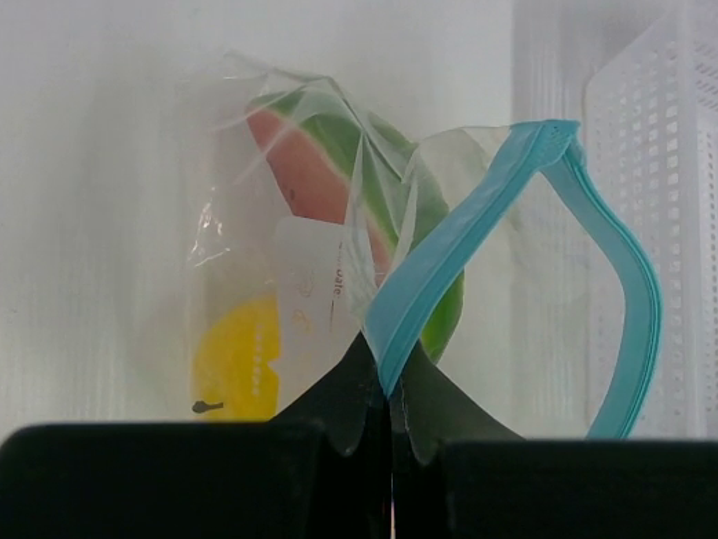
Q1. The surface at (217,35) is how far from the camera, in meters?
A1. 0.275

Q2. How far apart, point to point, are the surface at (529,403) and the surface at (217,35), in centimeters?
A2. 29.6

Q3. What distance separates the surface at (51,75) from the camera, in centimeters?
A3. 24.0

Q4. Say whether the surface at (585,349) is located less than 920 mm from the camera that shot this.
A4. yep

